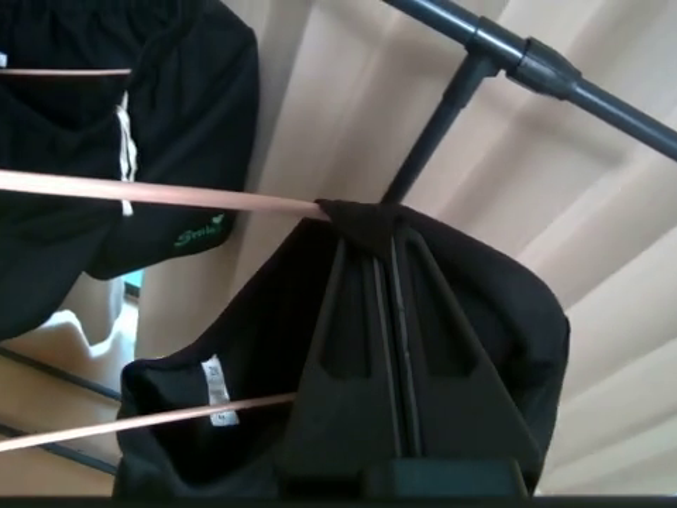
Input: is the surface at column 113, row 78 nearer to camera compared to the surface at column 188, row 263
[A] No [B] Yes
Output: [B] Yes
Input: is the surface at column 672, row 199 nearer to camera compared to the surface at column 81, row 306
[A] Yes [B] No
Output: [A] Yes
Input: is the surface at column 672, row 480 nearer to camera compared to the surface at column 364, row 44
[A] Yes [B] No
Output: [B] No
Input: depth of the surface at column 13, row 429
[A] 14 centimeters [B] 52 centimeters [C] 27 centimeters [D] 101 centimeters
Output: [D] 101 centimeters
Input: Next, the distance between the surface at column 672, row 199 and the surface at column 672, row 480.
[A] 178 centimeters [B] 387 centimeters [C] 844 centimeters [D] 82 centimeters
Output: [D] 82 centimeters
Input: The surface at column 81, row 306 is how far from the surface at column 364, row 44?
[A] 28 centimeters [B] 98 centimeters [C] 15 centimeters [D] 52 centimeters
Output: [B] 98 centimeters
